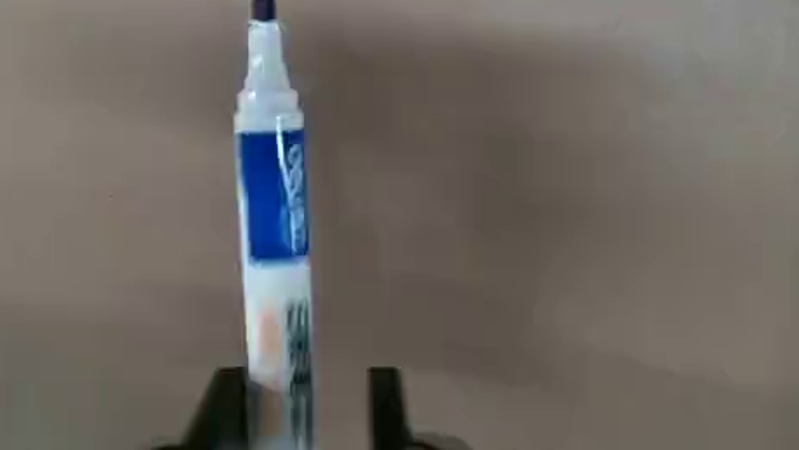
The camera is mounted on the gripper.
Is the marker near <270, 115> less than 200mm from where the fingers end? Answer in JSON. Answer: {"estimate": true}
